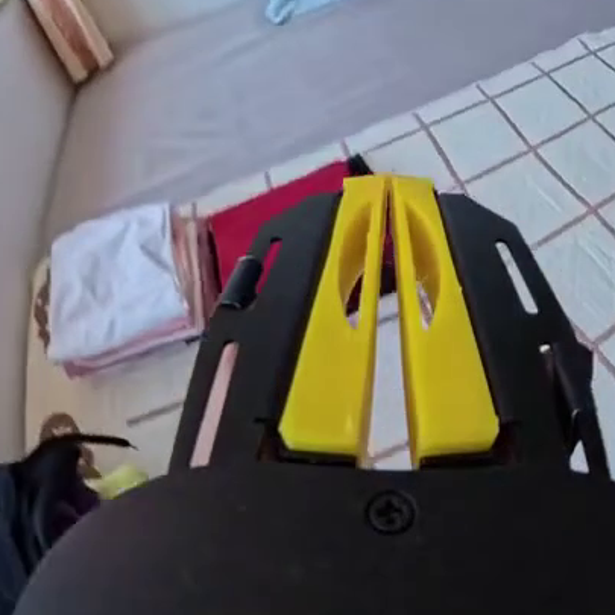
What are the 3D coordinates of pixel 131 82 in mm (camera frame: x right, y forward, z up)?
(-702, 1397, 800)

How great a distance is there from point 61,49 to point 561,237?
181.9 centimetres

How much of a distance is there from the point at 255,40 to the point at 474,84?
83.1 cm

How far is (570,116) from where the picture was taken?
2.460 feet

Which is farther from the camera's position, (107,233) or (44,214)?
(44,214)

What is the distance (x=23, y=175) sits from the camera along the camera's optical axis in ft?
3.559

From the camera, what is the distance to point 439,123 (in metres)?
0.854

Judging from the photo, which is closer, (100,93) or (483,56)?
(483,56)

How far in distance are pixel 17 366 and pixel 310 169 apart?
0.817 metres

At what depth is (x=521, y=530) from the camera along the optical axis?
50 mm

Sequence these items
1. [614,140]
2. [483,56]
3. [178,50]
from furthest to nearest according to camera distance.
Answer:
[178,50], [483,56], [614,140]

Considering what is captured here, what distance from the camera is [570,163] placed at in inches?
27.67

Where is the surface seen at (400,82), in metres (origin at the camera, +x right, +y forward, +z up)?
(0.232, 0.961, 0.568)

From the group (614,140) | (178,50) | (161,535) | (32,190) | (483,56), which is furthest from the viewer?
(178,50)

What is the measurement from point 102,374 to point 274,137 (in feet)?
2.182

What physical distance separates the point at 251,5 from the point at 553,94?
4.361 feet

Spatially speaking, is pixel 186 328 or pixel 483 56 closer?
pixel 186 328

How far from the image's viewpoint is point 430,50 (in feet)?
3.254

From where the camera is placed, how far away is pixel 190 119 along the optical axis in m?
1.143

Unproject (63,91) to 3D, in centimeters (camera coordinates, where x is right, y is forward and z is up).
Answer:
(-101.3, 140.7, 77.5)

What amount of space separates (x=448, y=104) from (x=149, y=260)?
738mm

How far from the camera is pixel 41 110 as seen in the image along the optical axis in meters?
1.234

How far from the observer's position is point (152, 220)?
0.762 metres
